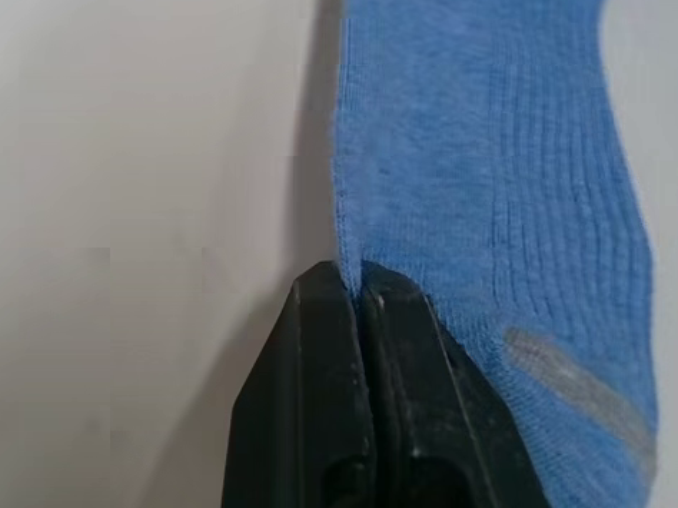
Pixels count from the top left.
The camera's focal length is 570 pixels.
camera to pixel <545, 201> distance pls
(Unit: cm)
11.8 cm from the camera.

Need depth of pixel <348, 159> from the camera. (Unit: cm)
It's roughly 10.6 cm from the lens.

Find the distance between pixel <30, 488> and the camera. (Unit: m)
About 0.078 m.

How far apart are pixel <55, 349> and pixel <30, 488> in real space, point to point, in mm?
roughly 20 mm

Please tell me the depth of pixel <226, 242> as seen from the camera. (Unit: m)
About 0.100 m from the camera.

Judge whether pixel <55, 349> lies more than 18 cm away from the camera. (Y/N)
N

